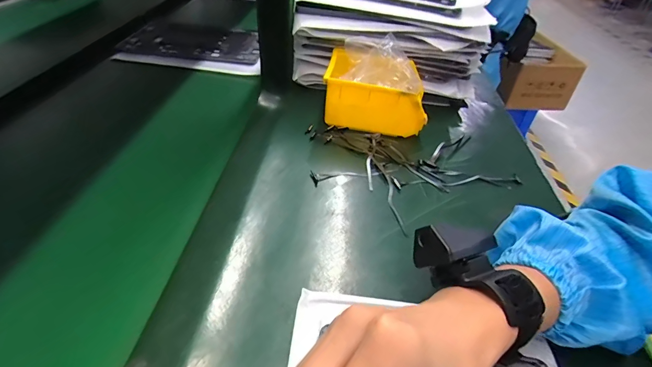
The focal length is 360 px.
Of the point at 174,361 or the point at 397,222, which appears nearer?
the point at 174,361

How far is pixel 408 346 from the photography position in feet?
0.546

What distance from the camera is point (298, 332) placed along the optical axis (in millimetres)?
271

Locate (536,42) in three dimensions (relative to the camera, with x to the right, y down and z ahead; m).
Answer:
(0.905, -0.608, 1.542)

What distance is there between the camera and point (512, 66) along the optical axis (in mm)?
1278

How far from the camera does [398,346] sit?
165mm

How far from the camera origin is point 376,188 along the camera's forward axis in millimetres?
404

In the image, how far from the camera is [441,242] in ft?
0.836

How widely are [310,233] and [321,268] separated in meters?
0.042

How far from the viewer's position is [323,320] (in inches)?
10.98

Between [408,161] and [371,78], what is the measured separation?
4.96 inches

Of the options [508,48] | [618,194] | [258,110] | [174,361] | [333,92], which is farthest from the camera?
[508,48]

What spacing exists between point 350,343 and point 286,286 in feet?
0.408

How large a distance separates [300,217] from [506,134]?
0.341 meters

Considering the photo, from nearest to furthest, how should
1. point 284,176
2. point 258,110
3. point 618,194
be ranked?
point 618,194
point 284,176
point 258,110

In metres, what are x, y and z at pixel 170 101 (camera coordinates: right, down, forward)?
(-0.241, -0.127, 0.553)

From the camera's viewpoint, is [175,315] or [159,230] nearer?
[175,315]

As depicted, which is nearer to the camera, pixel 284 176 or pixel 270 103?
pixel 284 176

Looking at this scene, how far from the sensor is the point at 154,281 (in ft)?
1.098

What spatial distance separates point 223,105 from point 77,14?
807mm

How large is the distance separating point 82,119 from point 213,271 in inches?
18.46

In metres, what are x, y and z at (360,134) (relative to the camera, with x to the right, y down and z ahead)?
(0.047, -0.066, 0.481)

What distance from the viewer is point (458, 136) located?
19.96 inches
